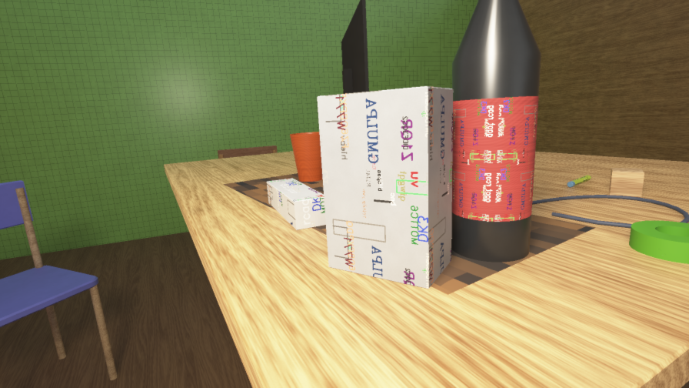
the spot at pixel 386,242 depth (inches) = 12.0
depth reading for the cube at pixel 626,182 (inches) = 21.1
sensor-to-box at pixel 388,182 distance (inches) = 11.5
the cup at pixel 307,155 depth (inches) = 31.0
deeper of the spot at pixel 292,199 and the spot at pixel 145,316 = spot at pixel 145,316
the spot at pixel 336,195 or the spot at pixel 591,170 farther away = spot at pixel 591,170
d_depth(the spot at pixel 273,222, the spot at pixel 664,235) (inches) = 7.0
